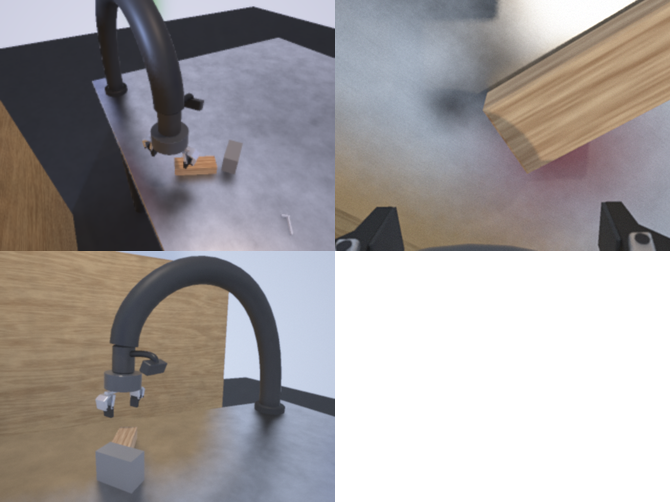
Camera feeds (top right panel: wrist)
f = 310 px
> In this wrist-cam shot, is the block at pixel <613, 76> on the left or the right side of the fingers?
right
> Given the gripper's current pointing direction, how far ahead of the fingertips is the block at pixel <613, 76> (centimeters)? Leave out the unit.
3.0
